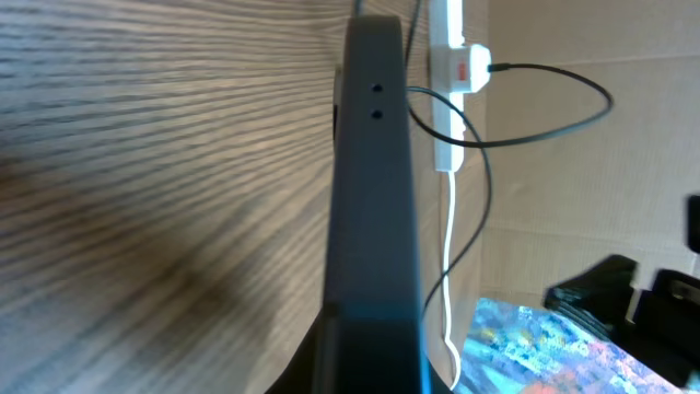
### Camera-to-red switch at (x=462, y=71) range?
Approximately 38.2 centimeters.

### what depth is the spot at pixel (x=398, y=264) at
The camera is 6.3 centimeters from the spot at pixel (x=398, y=264).

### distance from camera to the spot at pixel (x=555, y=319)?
I'd estimate 89.7 centimeters.

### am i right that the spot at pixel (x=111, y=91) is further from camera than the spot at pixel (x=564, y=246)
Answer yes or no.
No

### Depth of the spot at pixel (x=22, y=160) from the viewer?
The spot at pixel (x=22, y=160) sits about 9.6 centimeters away.

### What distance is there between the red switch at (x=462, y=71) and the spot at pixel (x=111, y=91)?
They're about 34.8 centimeters apart.

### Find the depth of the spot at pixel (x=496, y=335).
I'd say 98.6 centimeters.

